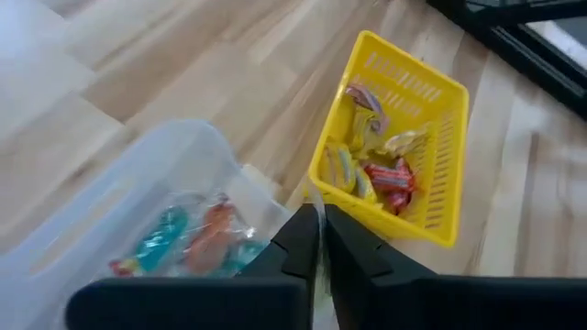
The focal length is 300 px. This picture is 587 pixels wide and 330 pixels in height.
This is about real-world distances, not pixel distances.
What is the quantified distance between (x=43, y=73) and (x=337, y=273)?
249 mm

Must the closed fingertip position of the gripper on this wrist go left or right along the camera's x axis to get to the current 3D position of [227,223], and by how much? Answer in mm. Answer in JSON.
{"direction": "left", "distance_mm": 57}

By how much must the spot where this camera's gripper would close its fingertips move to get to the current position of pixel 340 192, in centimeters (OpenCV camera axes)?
(1.8, -0.3, 7.6)

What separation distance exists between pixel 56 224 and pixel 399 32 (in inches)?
14.98

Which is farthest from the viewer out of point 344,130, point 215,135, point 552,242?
point 552,242

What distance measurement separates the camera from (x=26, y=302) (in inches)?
6.44

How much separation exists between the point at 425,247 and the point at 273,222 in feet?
0.453

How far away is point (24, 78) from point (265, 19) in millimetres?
201

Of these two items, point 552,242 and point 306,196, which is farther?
point 552,242

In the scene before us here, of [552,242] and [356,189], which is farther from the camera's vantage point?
[552,242]

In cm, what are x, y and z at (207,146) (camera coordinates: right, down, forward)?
(-6.8, -1.7, 22.9)

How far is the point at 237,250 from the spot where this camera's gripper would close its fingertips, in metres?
0.108

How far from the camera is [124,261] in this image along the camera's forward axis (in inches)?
7.05

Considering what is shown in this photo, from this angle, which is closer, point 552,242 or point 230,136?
point 230,136

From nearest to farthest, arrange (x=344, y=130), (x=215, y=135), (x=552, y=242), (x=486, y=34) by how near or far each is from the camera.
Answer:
(x=215, y=135) → (x=344, y=130) → (x=552, y=242) → (x=486, y=34)

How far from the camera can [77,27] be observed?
0.229m

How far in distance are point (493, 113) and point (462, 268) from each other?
20.6 cm

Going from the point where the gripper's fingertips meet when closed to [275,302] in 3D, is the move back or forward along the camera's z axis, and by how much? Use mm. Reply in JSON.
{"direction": "back", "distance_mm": 74}

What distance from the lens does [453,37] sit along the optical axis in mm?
391

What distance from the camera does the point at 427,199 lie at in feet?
0.777

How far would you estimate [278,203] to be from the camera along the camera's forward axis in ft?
0.757

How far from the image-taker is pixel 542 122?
386 mm

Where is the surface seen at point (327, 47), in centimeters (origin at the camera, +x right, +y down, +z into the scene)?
(3.4, -12.6, 30.9)

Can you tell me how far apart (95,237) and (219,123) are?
0.116m

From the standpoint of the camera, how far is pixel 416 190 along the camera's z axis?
250mm

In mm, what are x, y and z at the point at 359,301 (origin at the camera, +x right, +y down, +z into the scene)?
(14, 29, 65)

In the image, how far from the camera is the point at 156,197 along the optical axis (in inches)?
8.02
